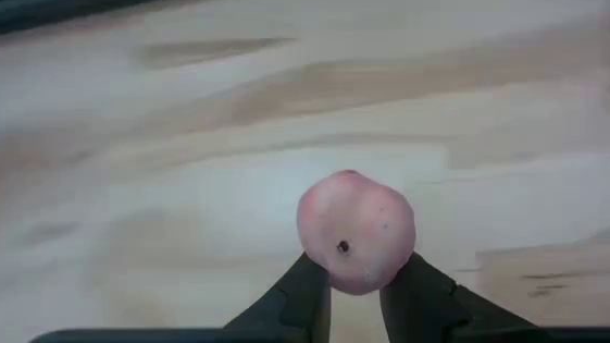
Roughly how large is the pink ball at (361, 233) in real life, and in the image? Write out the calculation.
Real span: about 3.0 cm
Edge pixels: (320, 181), (394, 275)
Span in pixels = sqrt((394 - 320)^2 + (275 - 181)^2) = 120 px
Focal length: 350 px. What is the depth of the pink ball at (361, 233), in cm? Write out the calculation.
Distance = focal length * real span / span in pixels = 350 * 3.0 / 120 = 8.8 cm
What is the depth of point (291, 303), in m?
0.07
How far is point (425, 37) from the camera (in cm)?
19.6
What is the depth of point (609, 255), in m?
0.17
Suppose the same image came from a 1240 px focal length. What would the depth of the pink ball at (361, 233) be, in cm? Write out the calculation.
Distance = focal length * real span / span in pixels = 1240 * 3.0 / 120 = 31.0 cm
